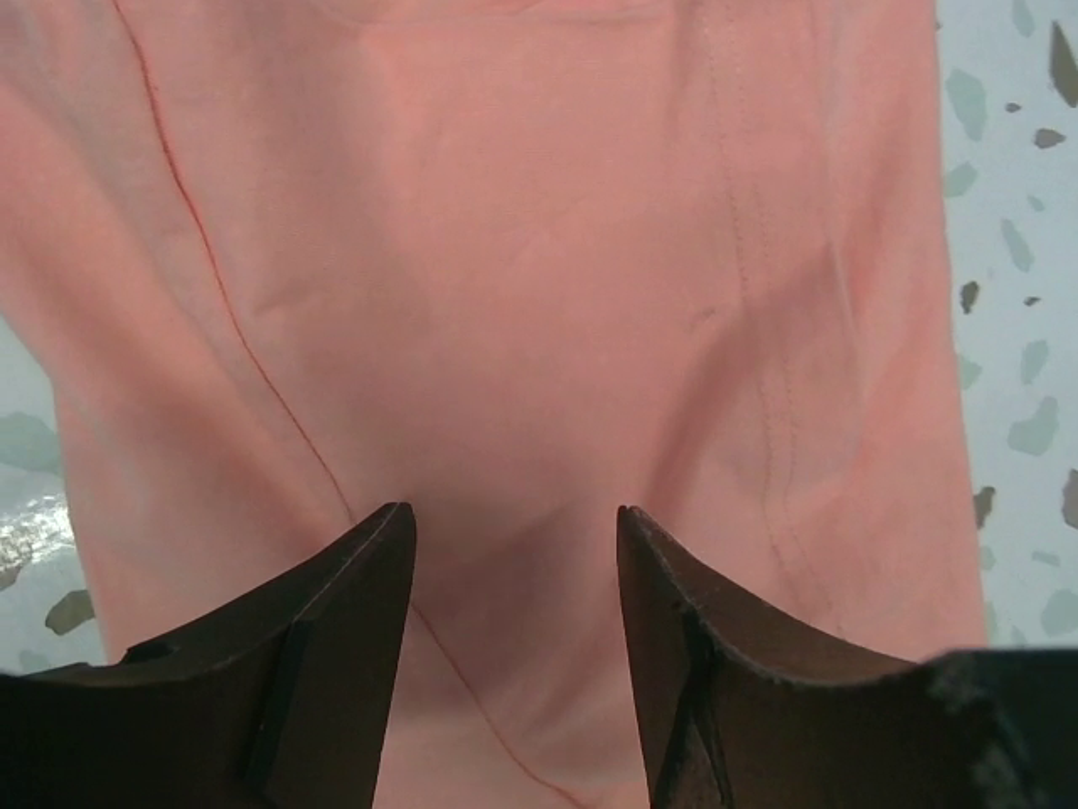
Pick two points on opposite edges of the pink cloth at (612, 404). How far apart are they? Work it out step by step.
True size ≈ 24.6 cm
Opposite edges: (58, 404), (957, 404)
Apparent size = 957 − 58 = 899 px
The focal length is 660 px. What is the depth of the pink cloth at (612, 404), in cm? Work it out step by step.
Distance = focal length × true size / apparent size = 660 × 24.6 / 899 = 18.1 cm
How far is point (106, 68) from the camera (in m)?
0.146
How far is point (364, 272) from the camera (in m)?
0.161
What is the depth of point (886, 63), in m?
0.193
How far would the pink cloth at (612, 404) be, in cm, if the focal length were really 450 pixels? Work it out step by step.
Distance = focal length × true size / apparent size = 450 × 24.6 / 899 = 12.3 cm
